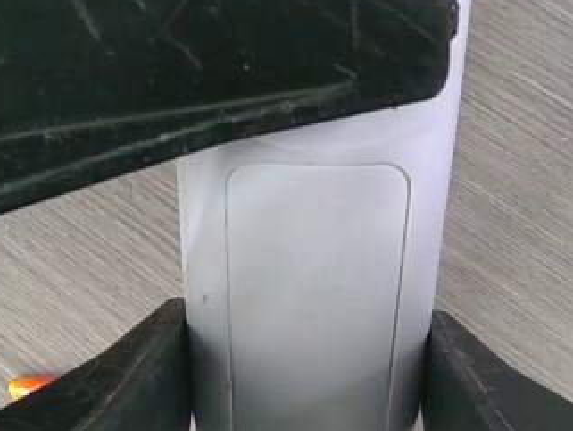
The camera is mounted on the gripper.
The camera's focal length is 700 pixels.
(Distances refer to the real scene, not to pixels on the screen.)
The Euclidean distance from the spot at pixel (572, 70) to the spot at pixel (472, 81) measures 0.04 m.
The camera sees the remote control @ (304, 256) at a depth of 0.11 m.
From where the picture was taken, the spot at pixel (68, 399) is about 0.09 m away.
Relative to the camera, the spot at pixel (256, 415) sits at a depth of 0.12 m.
